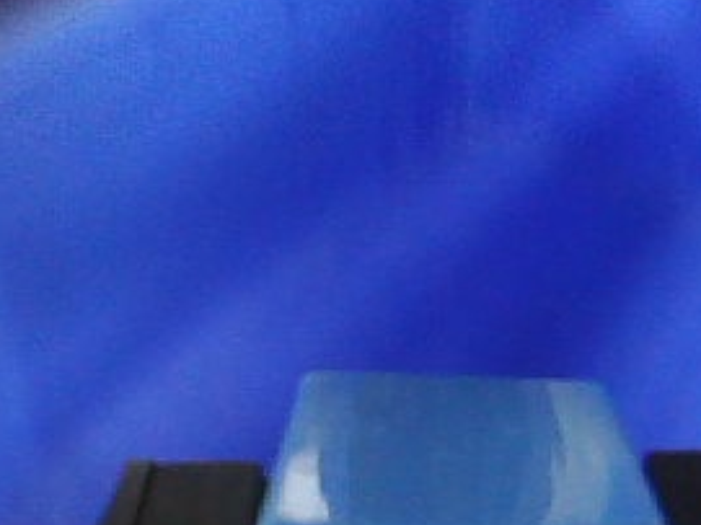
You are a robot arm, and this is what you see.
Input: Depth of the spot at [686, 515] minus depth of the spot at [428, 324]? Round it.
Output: about -42 centimetres
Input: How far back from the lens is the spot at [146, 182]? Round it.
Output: about 43 centimetres
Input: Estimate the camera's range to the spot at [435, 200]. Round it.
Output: about 58 centimetres
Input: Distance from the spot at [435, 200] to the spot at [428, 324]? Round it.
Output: about 8 centimetres
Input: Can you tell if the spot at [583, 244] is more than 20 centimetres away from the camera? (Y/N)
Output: Y
